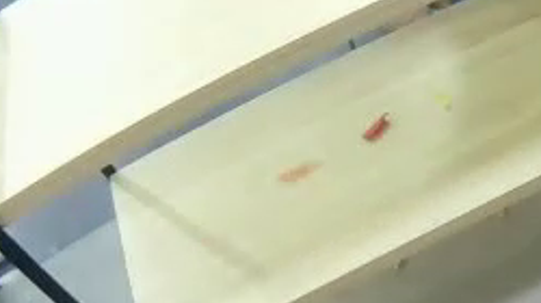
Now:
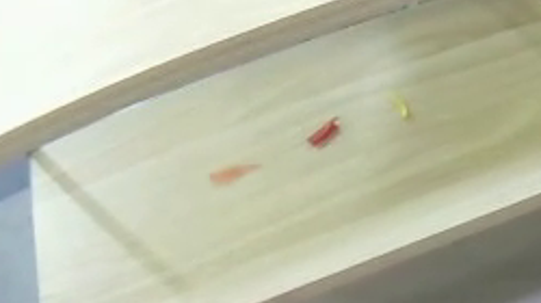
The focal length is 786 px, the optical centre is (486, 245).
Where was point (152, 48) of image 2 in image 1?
[223, 59]
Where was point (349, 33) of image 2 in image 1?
[388, 40]
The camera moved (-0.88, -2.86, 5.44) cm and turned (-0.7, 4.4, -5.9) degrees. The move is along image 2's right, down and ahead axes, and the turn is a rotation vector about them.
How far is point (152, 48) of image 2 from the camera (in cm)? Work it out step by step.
Same point in image 1: (223, 59)
Lens distortion: too large to triangulate
Depth: about 29.7 cm
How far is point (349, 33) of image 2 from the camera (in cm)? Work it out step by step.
Same point in image 1: (388, 40)
Lens distortion: too large to triangulate
Depth: about 55.8 cm
